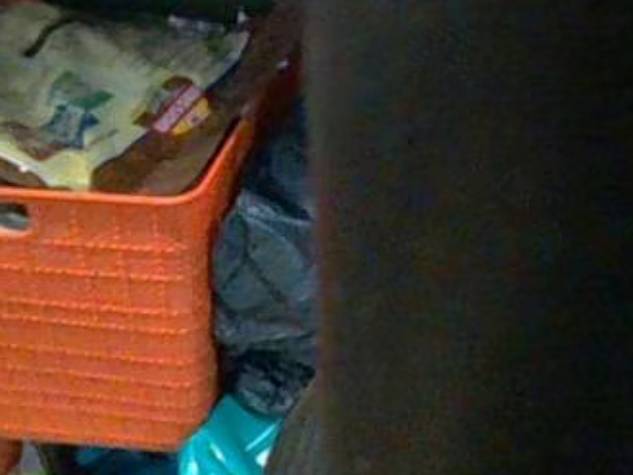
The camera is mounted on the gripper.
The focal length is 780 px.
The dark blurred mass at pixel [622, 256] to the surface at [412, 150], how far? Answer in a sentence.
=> distance from the dark blurred mass at pixel [622, 256] to the surface at [412, 150] is roughly 0.8 inches
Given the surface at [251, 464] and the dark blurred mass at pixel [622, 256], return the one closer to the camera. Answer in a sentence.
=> Of the dark blurred mass at pixel [622, 256] and the surface at [251, 464], the one nearer the lens is the dark blurred mass at pixel [622, 256].
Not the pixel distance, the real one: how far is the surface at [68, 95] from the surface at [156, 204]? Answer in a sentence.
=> The 3D distance between the surface at [68, 95] and the surface at [156, 204] comes to 6.2 inches.
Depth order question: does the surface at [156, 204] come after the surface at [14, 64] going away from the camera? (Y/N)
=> N
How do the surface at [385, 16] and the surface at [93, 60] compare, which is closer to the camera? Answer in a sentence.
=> Of the surface at [385, 16] and the surface at [93, 60], nearest the camera position is the surface at [385, 16].
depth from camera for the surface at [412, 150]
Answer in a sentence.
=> The surface at [412, 150] appears at a camera distance of 2.5 inches.
